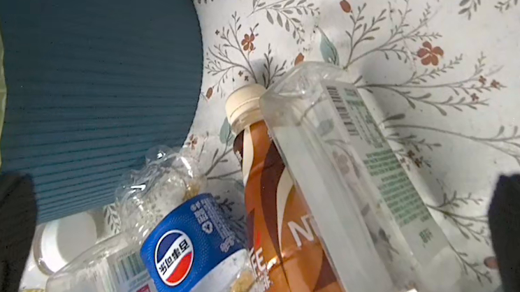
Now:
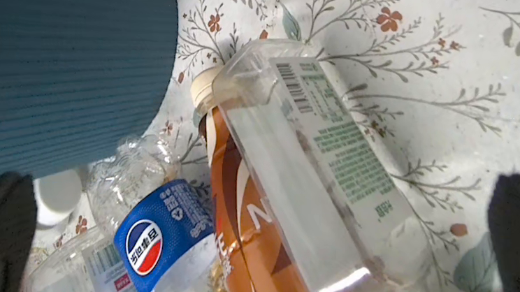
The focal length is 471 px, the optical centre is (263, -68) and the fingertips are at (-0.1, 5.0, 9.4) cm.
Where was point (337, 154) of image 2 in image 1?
[381, 178]
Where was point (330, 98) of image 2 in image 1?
[370, 124]
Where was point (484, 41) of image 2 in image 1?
out of view
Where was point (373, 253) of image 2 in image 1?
[408, 279]
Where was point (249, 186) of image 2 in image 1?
[290, 203]
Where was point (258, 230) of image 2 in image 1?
[299, 247]
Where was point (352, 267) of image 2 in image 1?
[397, 290]
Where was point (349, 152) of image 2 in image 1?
[390, 178]
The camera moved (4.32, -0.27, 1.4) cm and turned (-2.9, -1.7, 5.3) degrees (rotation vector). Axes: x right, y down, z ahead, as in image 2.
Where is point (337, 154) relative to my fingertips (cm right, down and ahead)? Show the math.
Same point in image 1: (381, 178)
Lens distortion: small
With the camera's turn undone = (381, 178) rotated by (2.9, 1.7, -5.3) degrees = (414, 138)
Disparity in x = 414 - 337 = 77 px
Pixels from centre = 414 - 263 = 151 px
Depth = (focal length * move right - pixels from centre * move ahead) / disparity = (471 * 4.32 - 151 * 1.4) / 77 = (2034.72 - 211.4) / 77 = 1823.32 / 77 = 23.7 cm
Right of the camera: about 3.7 cm
Down from the camera: about 10.4 cm
Offset = (right, down, depth) - fingertips = (3.7, 10.4, 23.7) - (-0.1, 5.0, 9.4) = (3.8, 5.4, 14.3) cm
Between the fingers? no
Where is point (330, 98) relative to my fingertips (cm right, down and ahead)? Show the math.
Same point in image 1: (370, 124)
Lens distortion: small
With the camera's turn undone = (370, 124) rotated by (2.9, 1.7, -5.3) degrees = (399, 87)
Disparity in x = 399 - 330 = 69 px
Pixels from centre = 399 - 263 = 136 px
Depth = (focal length * move right - pixels from centre * move ahead) / disparity = (471 * 4.32 - 136 * 1.4) / 69 = (2034.72 - 190.4) / 69 = 1844.32 / 69 = 26.7 cm
Right of the camera: about 3.8 cm
Down from the camera: about 8.8 cm
Offset = (right, down, depth) - fingertips = (3.8, 8.8, 26.7) - (-0.1, 5.0, 9.4) = (3.9, 3.8, 17.3) cm
Between the fingers? no
